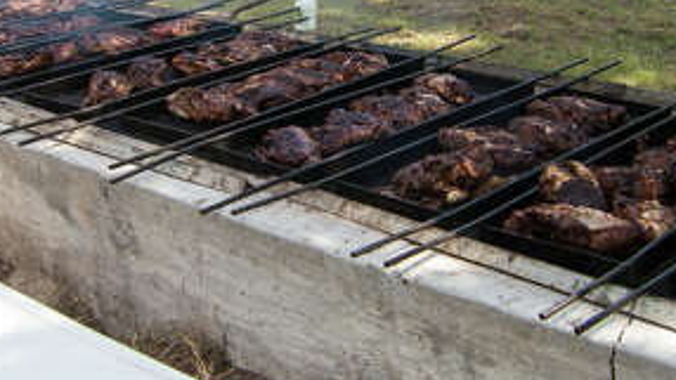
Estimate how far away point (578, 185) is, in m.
3.316
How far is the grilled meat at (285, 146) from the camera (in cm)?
377.5
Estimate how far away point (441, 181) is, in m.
3.447
